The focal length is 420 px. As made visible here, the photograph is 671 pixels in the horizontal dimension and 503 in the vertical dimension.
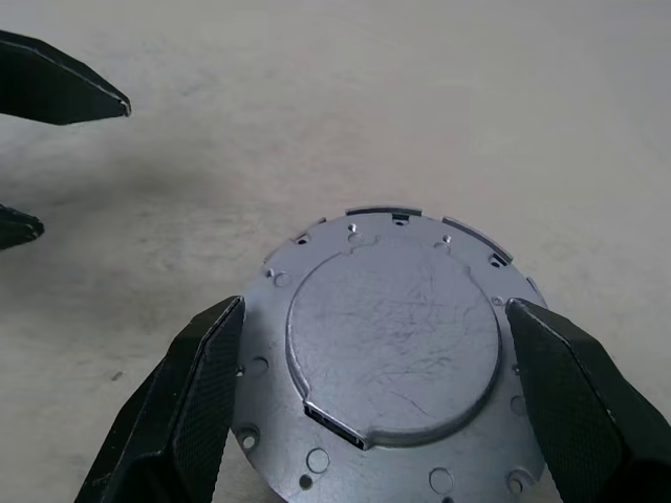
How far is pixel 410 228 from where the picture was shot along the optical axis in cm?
11.8

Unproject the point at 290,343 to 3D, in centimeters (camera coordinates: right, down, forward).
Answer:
(-0.9, 2.1, 9.4)

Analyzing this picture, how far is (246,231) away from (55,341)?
0.245 ft

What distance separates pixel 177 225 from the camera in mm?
167

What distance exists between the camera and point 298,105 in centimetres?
23.1

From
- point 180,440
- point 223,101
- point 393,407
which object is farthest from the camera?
point 223,101

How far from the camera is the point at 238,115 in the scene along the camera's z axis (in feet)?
0.73

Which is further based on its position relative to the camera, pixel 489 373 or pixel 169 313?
pixel 169 313

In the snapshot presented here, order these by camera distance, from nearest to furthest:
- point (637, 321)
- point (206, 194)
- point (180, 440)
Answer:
point (180, 440)
point (637, 321)
point (206, 194)

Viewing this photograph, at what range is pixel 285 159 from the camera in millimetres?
197

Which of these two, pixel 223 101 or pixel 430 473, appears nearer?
pixel 430 473

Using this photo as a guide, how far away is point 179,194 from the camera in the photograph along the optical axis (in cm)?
18.0

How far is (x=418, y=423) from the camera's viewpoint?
8.2cm

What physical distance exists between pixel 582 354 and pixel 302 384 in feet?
0.18

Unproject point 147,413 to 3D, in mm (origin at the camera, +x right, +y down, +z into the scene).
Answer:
(-29, 25, 64)

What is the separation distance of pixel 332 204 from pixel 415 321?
9.0 centimetres

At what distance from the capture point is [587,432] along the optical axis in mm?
68

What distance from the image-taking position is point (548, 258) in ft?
0.51

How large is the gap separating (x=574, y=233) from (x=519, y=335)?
0.310 feet

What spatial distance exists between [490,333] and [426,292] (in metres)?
0.02

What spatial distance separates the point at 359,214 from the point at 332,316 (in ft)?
0.12

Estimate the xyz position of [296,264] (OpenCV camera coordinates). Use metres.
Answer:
(-0.010, 0.004, 0.112)

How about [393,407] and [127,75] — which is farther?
[127,75]
